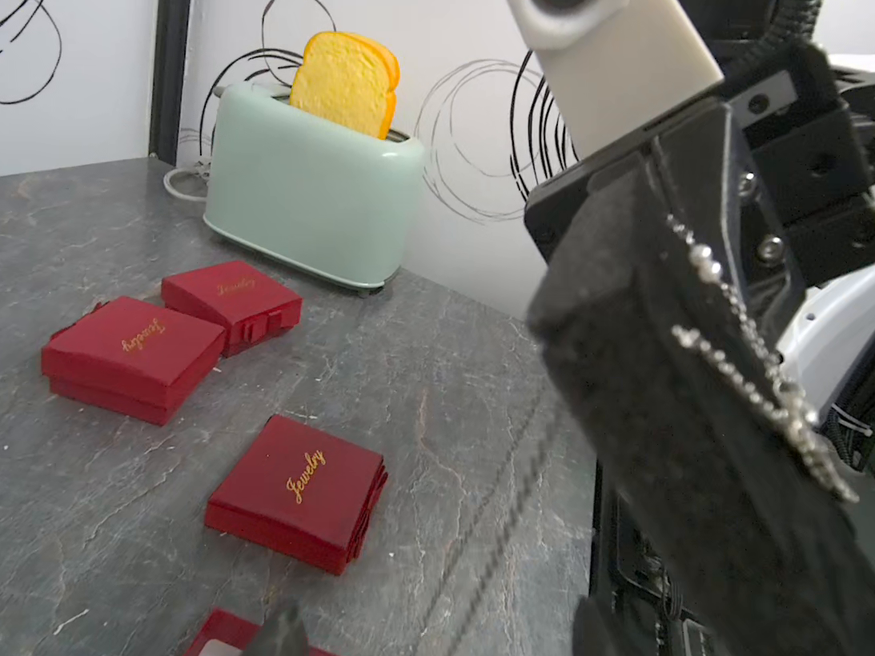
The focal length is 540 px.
Is the width of the red jewelry box near (296,498) under 40 mm? (yes/no)

No

To move the red case near (227,628) onto the spot where the red jewelry box near (296,498) is, which way and how far in camera left/right, up/down and forward/back? I need it in mm. Positive means right and down and forward.

+12, -32, +77

